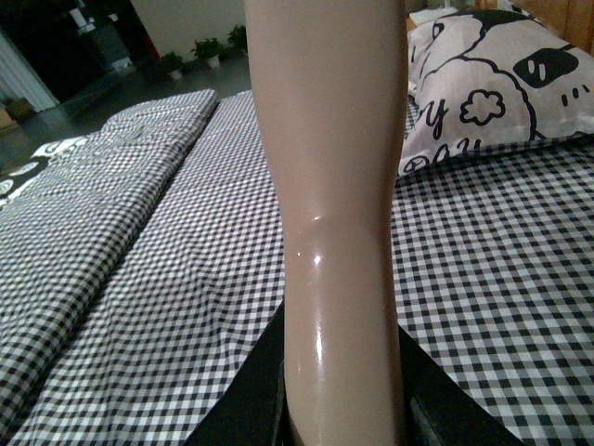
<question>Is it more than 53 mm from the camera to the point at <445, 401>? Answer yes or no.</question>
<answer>yes</answer>
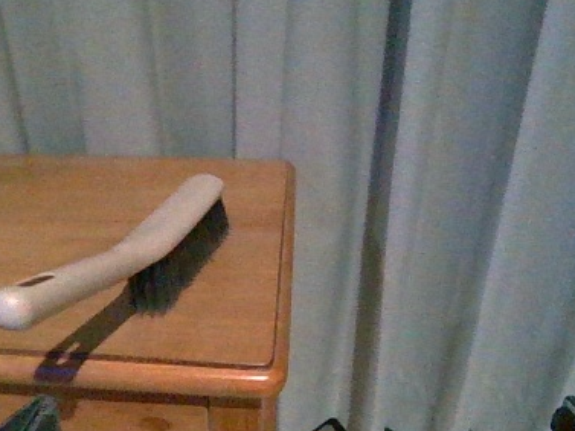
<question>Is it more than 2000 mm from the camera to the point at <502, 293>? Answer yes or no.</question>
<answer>no</answer>
